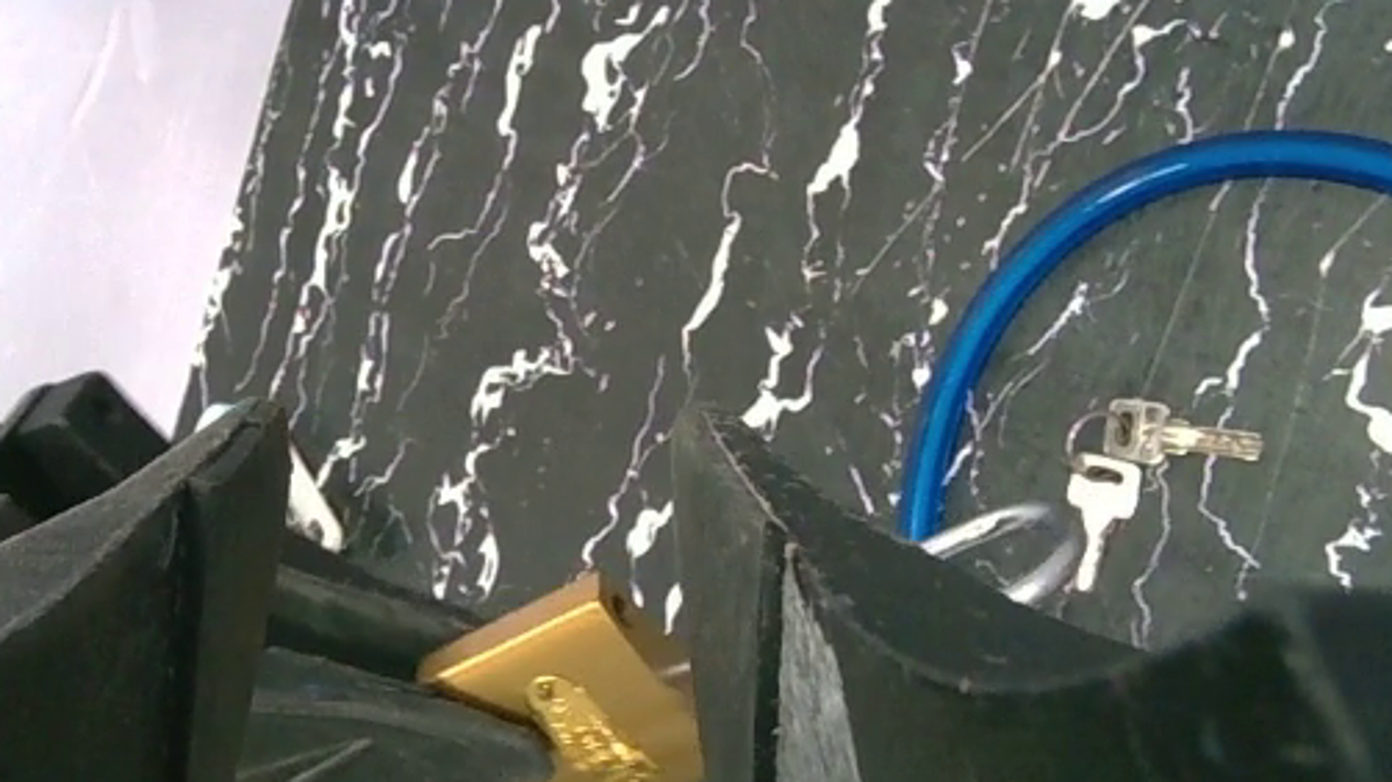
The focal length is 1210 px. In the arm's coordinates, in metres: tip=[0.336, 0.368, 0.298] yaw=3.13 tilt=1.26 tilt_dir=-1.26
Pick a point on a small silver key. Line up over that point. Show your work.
Small silver key: at (1152, 439)
Where the gripper would land: (1190, 513)
Offset right in the picture ≈ -0.007 m
Offset up in the picture ≈ 0.022 m
Picture right, in the arm's axes = (cos(yaw), sin(yaw)) = (cos(3.13), sin(3.13)) = (-1.000, 0.012)
Picture up, in the arm's axes = (-sin(yaw), cos(yaw)) = (-0.012, -1.000)
Move = offset right × picture right + offset up × picture up = -0.007 × (-1.000, 0.012) + 0.022 × (-0.012, -1.000) = (0.007, -0.022) m
Target = tip + move = (0.336, 0.368) + (0.007, -0.022) = (0.343, 0.346) m
Distance to move = √(0.007² + (-0.022)²) = 0.023 m
Lined up already (within 0.02 m)? 0.023 ≥ 0.02, so no
